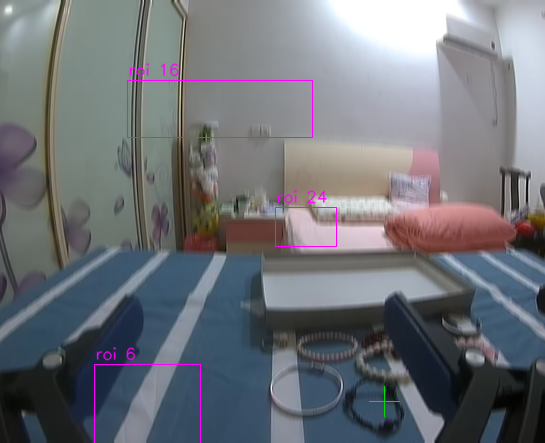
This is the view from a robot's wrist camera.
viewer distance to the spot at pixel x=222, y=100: 7.6 ft
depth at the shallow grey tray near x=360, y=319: 1.1 ft
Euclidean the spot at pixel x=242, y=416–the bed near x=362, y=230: 5.8 ft
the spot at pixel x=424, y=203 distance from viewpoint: 7.5 ft
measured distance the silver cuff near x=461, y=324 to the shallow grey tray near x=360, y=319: 0.5 ft
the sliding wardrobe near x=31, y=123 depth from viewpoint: 2.1 ft
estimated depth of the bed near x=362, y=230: 6.1 ft
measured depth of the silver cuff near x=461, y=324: 1.1 ft
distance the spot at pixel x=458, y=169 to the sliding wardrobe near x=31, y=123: 10.5 ft
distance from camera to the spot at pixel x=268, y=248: 7.3 ft
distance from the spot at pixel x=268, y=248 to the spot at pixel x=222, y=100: 4.3 ft
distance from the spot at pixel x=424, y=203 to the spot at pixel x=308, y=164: 3.5 ft
